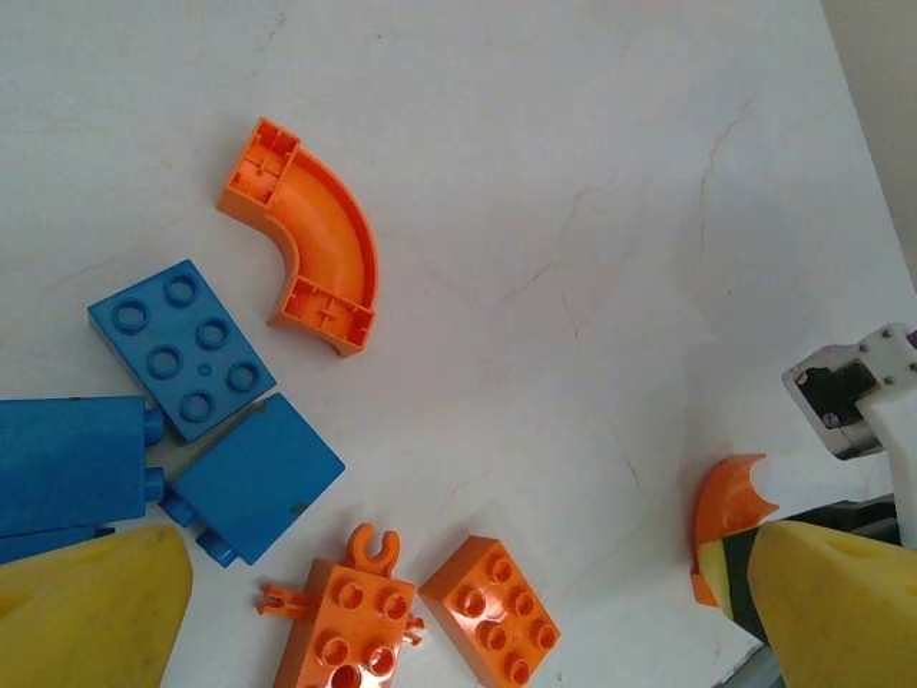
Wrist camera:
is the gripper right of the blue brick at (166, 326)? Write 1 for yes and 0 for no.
1
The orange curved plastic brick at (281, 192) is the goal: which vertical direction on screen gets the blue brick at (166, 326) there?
up
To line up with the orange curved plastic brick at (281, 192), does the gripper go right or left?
left
